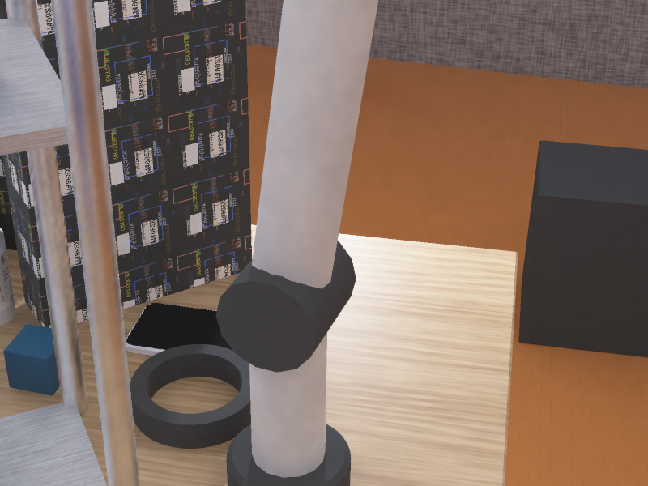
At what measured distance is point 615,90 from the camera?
3123 millimetres

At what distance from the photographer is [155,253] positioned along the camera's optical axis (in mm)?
1010

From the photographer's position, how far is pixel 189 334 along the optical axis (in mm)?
975

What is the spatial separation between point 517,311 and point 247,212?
1.26 m

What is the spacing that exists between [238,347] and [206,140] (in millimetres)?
304

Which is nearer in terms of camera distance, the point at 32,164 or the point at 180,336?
the point at 32,164

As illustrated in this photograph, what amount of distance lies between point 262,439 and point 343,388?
161mm

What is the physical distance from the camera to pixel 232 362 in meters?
0.92

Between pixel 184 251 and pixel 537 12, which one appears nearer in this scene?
pixel 184 251

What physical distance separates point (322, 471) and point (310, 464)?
0.01 m

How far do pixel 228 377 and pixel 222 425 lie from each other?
74 millimetres

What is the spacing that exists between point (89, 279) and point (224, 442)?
0.901ft

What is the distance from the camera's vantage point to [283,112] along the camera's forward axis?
0.64 meters

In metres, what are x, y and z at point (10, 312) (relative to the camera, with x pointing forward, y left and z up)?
(1.001, 0.280, -0.062)

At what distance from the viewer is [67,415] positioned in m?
0.88

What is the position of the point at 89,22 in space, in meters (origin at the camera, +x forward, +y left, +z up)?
(0.561, 0.117, 0.110)

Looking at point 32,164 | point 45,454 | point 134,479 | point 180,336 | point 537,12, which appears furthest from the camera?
point 537,12

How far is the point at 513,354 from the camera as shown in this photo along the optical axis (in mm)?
2088

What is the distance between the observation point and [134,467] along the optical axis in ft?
2.35

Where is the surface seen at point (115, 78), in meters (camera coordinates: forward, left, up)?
(0.909, 0.169, 0.133)

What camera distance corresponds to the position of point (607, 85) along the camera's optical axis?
3.15m

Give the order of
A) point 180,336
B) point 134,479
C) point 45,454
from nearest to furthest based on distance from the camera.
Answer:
point 134,479
point 45,454
point 180,336

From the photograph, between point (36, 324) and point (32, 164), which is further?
point (36, 324)
